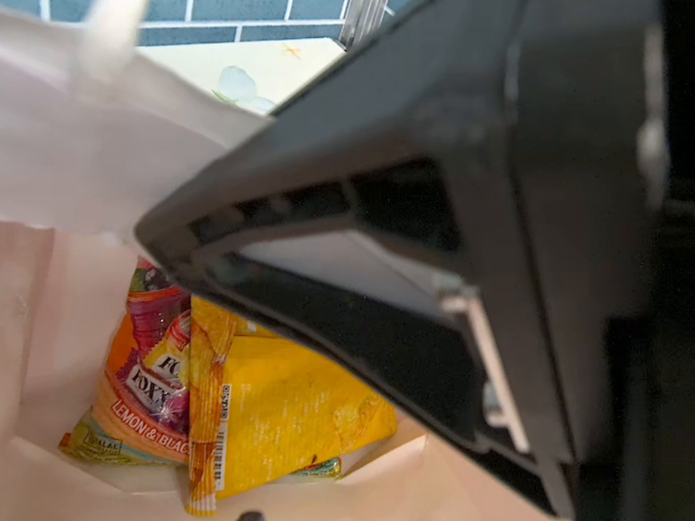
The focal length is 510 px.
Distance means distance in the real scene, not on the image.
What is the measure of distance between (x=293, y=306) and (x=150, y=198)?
0.086 ft

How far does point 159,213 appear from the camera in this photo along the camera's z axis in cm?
8.5

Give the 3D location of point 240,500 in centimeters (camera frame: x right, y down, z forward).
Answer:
(-3.9, 9.0, 22.8)

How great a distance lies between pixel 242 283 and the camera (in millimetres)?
93

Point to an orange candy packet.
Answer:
[140, 408]

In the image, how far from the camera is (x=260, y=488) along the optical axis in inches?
9.07

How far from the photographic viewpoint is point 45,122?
0.245ft

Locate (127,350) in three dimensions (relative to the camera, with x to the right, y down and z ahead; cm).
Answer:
(-8.0, 3.1, 22.5)

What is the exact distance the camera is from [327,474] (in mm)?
238

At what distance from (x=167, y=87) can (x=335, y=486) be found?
0.21 meters

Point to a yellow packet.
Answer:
(290, 415)

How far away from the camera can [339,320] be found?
0.09 meters

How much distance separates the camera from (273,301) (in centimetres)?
9.1

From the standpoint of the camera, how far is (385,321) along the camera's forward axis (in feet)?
0.28

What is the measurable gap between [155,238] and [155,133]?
0.78 inches

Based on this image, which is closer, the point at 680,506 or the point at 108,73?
the point at 680,506
